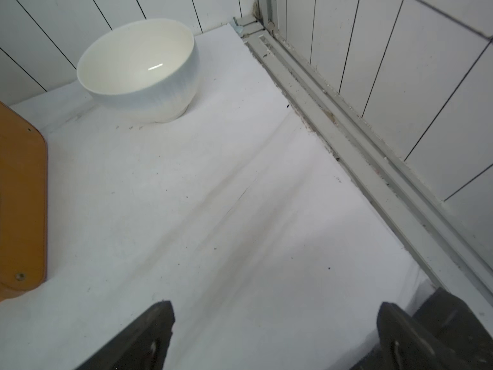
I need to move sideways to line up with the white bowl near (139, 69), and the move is 17.0 cm left.
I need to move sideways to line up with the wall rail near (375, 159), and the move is 10.4 cm right.
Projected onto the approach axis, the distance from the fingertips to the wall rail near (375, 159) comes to 16.0 cm.
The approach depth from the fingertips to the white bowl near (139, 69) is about 23.1 cm.
